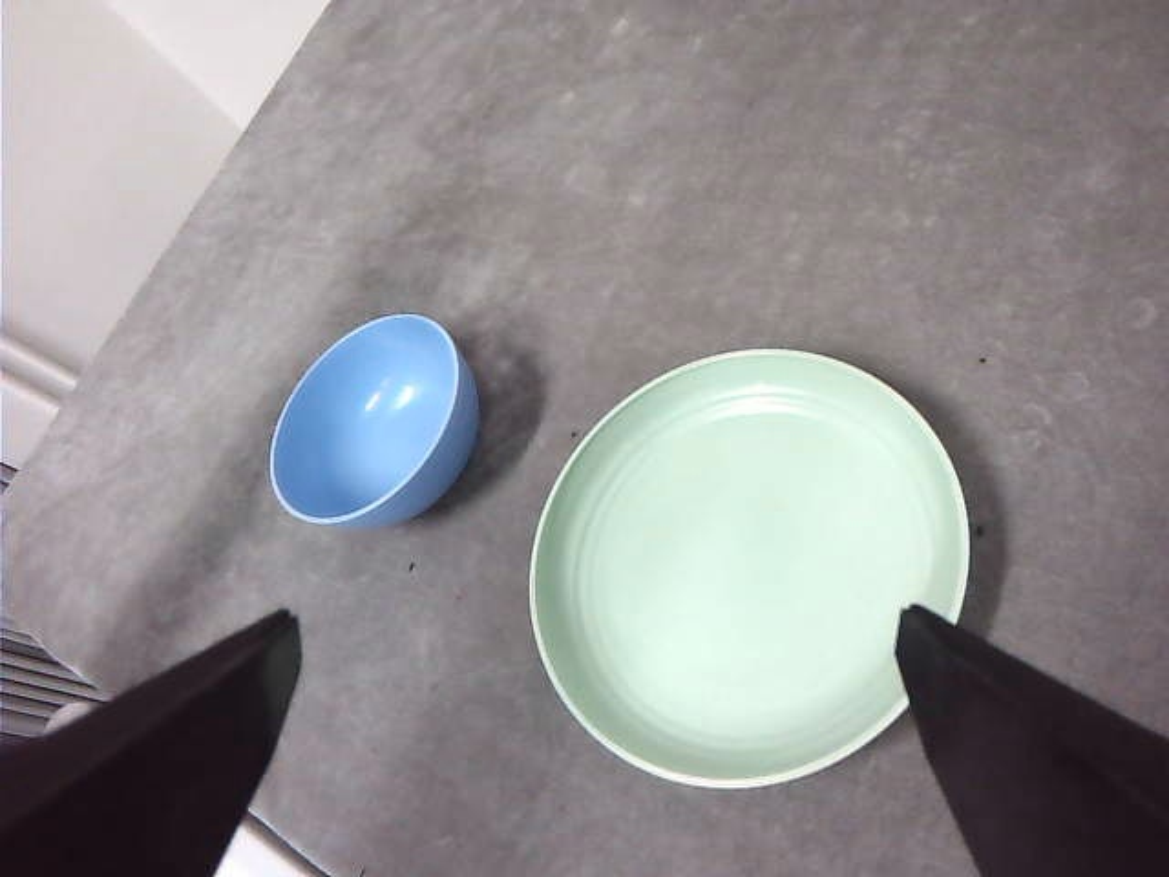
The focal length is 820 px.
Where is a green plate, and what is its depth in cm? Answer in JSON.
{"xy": [749, 558], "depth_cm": 37.6}
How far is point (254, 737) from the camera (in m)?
0.109
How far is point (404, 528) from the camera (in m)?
0.491
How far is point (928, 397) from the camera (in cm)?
37.8
